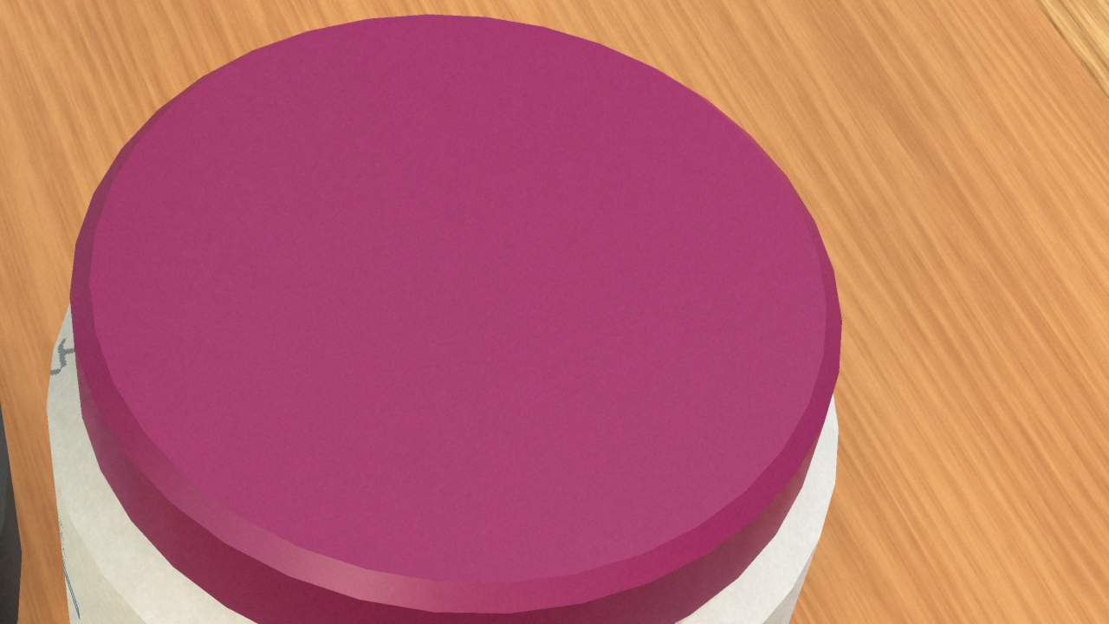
estimated 3D distance, the surface at (858, 400) to the surface at (596, 182): 0.175 m
depth at the surface at (596, 182): 0.234 m
the surface at (858, 400) range from camera: 0.399 m
nearer of the surface at (44, 439) and the surface at (725, 263): The surface at (725, 263)
distance from camera to the surface at (406, 238): 0.227 m
the surface at (705, 395) distance from lens: 0.218 m
the surface at (332, 468) depth estimate: 0.208 m
